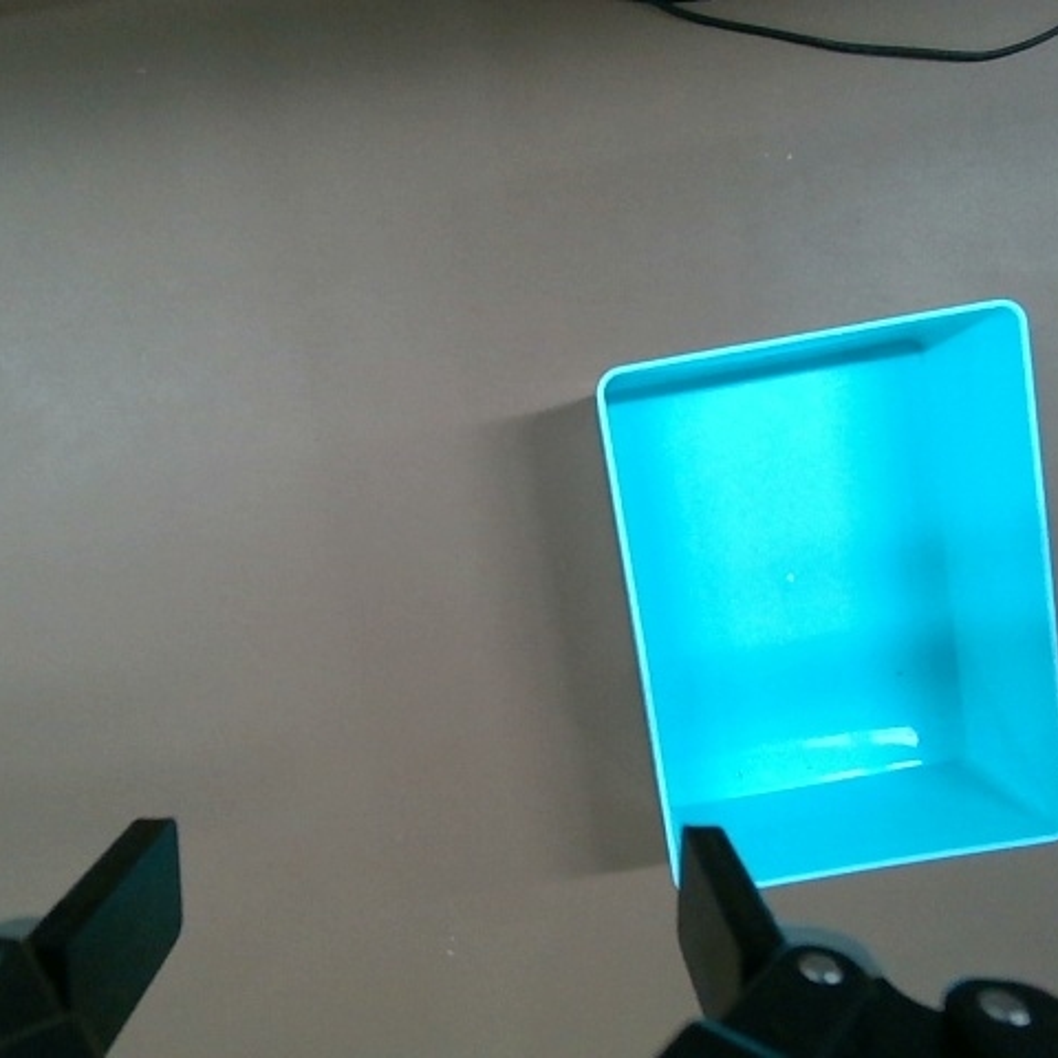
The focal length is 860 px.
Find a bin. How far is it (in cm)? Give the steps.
Position in the image: (884, 825)
Opposite edges: (636, 632), (1052, 566)
Apparent size = √((1052 − 636)² + (632 − 566)²) = 421 px
Real size ≈ 25.1 cm
Depth = focal length × real size / apparent size = 860 × 25.1 / 421 = 51.3 cm
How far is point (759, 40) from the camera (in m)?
0.538
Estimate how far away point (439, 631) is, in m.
0.591
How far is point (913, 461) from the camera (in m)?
0.568
